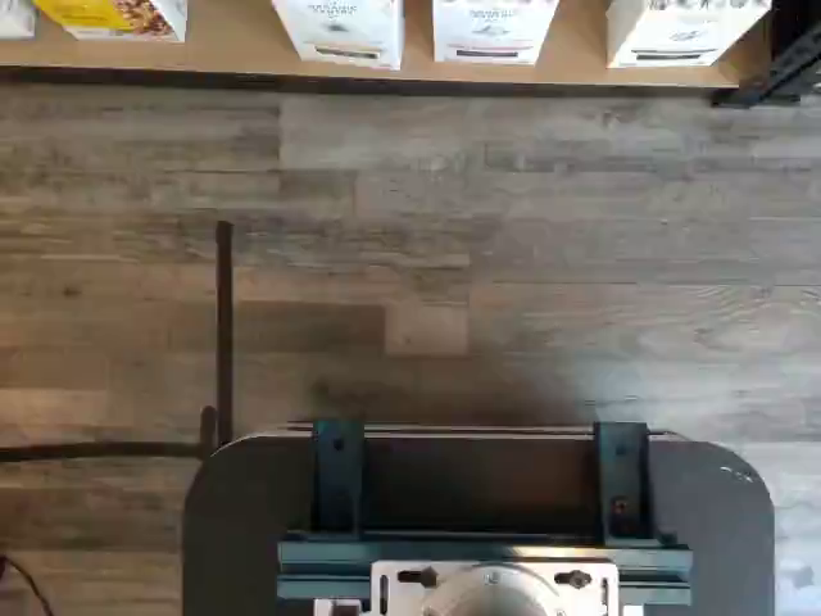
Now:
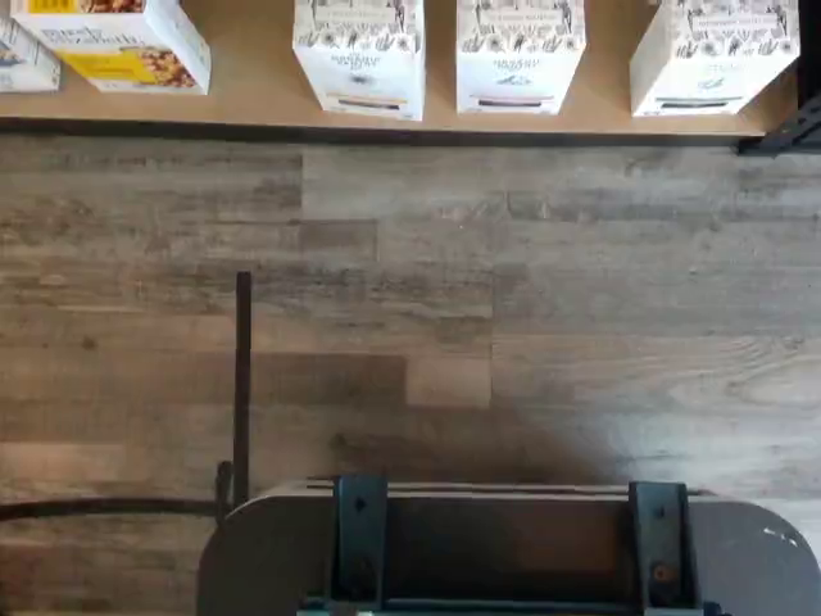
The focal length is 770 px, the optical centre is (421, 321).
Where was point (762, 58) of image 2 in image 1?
[734, 10]
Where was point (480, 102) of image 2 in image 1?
[458, 51]
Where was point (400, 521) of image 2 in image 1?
[377, 460]
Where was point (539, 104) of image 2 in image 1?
[516, 54]
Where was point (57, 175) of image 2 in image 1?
[35, 123]
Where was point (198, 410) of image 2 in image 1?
[181, 357]
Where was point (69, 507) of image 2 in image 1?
[57, 451]
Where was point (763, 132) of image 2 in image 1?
[736, 84]
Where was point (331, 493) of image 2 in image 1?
[310, 434]
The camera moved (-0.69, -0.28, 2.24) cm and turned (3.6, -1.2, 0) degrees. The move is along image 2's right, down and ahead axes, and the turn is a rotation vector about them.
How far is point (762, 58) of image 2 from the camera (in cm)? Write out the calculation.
In image 1: (734, 10)
Lens distortion: small
Corrected for the turn = (734, 10) rotated by (-3.6, 1.2, 0) degrees = (745, 63)
Shift in x = 745 - 762 = -17 px
Pixels from centre = 745 - 421 = 324 px
Depth = (focal length * move right - pixels from centre * move ahead) / shift = (770 * (-0.69) - 324 * 2.24) / (-17) = (-531.3 - 725.76) / (-17) = -1257.06 / (-17) = 73.9 cm
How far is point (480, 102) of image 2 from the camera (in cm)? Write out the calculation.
In image 1: (458, 51)
Lens distortion: small
Corrected for the turn = (458, 51) rotated by (-3.6, 1.2, 0) degrees = (473, 104)
Shift in x = 473 - 480 = -7 px, too small to triangulate
Depth: about 87.8 cm
